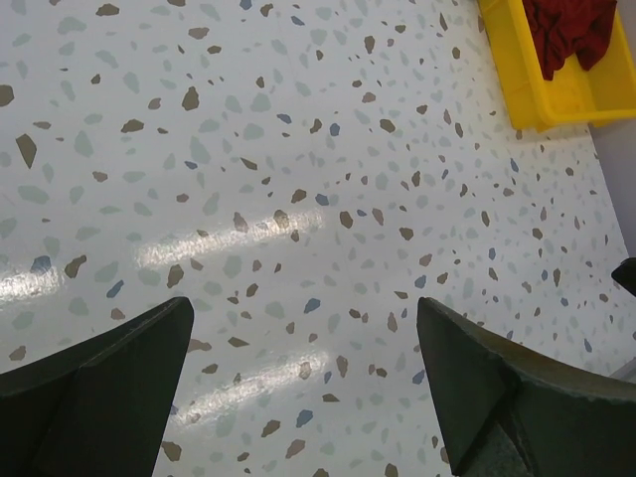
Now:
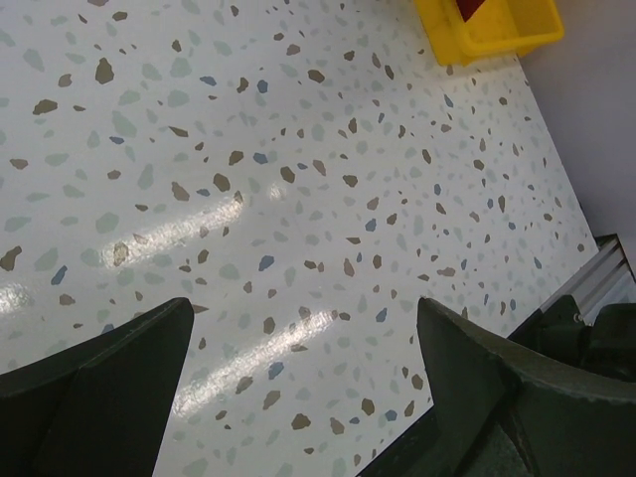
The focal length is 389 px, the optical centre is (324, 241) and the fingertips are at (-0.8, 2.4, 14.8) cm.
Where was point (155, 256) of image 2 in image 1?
[206, 284]
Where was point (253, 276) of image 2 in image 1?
[298, 318]
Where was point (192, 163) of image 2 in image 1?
[256, 196]
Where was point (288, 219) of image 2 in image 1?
[340, 264]
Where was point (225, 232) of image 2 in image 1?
[277, 268]
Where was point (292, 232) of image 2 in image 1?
[342, 277]
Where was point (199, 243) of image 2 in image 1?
[250, 277]
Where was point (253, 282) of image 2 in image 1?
[297, 324]
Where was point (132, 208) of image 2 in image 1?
[194, 232]
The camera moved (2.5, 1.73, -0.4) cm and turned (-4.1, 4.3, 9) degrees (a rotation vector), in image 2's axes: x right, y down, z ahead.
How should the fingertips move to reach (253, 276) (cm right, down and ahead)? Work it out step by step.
Same point in image 1: (298, 318)
Lens distortion: small
Without the rotation = (298, 318) rotated by (4.1, -4.3, -9) degrees = (279, 295)
Parallax in x = 279 - 253 = 26 px
Pixels from centre = 279 - 324 = -45 px
Depth = (focal length · move right - pixels from centre · move ahead) / parallax = (389 · 2.5 - (-45) · (-0.4)) / 26 = (972.5 - 18) / 26 = 954.5 / 26 = 36.7 cm
Right of the camera = (x - centre x) · depth / focal length = (253 - 324) · 36.7 / 389 = -6.7 cm
Down from the camera = (y - centre y) · depth / focal length = (276 - 241) · 36.7 / 389 = 3.3 cm
Offset = (right, down, depth) - fingertips = (-6.7, 3.3, 36.7) - (-0.8, 2.4, 14.8) = (-5.9, 0.9, 21.9) cm
Would closing now pinch that exact spot? no
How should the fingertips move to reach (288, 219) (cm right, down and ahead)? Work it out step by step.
Same point in image 1: (340, 264)
Lens distortion: small
Without the rotation = (340, 264) rotated by (4.1, -4.3, -9) degrees = (312, 236)
Parallax in x = 312 - 288 = 24 px
Pixels from centre = 312 - 324 = -12 px
Depth = (focal length · move right - pixels from centre · move ahead) / parallax = (389 · 2.5 - (-12) · (-0.4)) / 24 = (972.5 - 4.8) / 24 = 967.7 / 24 = 40.3 cm
Right of the camera = (x - centre x) · depth / focal length = (288 - 324) · 40.3 / 389 = -3.7 cm
Down from the camera = (y - centre y) · depth / focal length = (219 - 241) · 40.3 / 389 = -2.3 cm
Offset = (right, down, depth) - fingertips = (-3.7, -2.3, 40.3) - (-0.8, 2.4, 14.8) = (-2.9, -4.7, 25.5) cm
Would closing now pinch that exact spot? no
